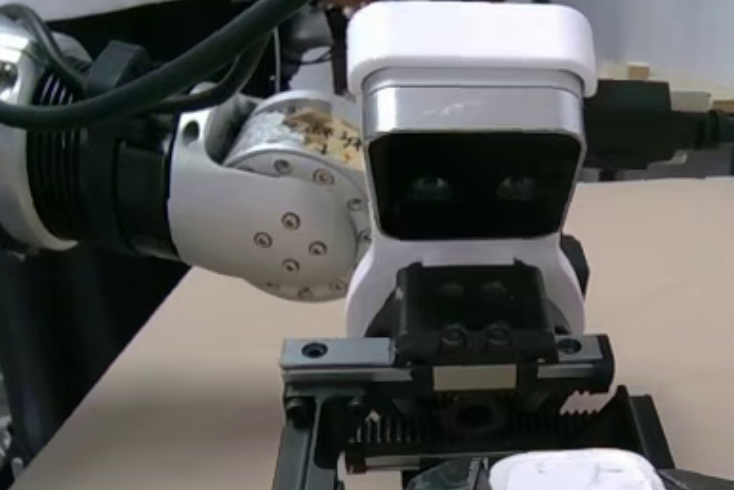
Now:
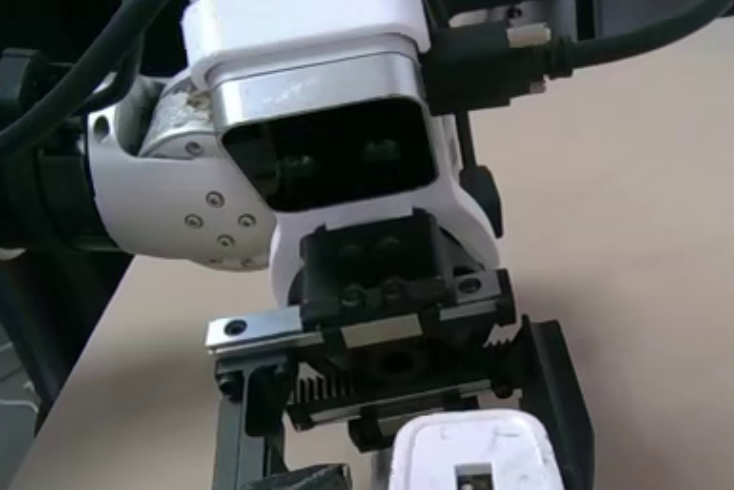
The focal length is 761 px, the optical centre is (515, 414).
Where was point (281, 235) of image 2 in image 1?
[372, 263]
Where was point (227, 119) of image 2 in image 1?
[380, 125]
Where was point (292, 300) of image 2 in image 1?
[374, 332]
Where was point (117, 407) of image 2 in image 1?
[131, 436]
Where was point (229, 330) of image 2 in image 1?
[307, 352]
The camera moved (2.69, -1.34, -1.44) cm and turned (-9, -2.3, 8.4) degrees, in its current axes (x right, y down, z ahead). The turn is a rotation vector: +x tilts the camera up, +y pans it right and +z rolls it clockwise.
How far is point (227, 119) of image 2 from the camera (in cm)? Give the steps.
In image 1: (380, 125)
Lens distortion: small
Without the rotation = (380, 125) rotated by (9, 2.3, -8.4) degrees = (350, 5)
Disparity in x = 350 - 227 = 123 px
Pixels from centre = 350 - 515 = -165 px
Depth = (focal length * move right - pixels from centre * move ahead) / disparity = (761 * 2.69 - (-165) * (-1.44)) / 123 = (2047.09 - 237.6) / 123 = 1809.49 / 123 = 14.7 cm
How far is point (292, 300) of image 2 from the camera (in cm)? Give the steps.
In image 1: (374, 332)
Lens distortion: small
Without the rotation = (374, 332) rotated by (9, 2.3, -8.4) degrees = (382, 229)
Disparity in x = 382 - 292 = 90 px
Pixels from centre = 382 - 515 = -133 px
Depth = (focal length * move right - pixels from centre * move ahead) / disparity = (761 * 2.69 - (-133) * (-1.44)) / 90 = (2047.09 - 191.52) / 90 = 1855.57 / 90 = 20.6 cm
